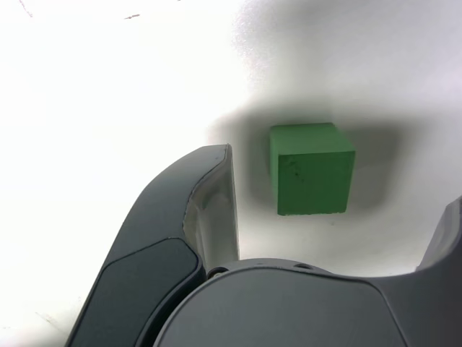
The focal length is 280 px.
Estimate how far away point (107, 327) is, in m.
0.06
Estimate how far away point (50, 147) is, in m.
0.19
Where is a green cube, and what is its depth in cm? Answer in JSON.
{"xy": [311, 169], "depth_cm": 14.5}
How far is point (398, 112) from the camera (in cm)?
17.0
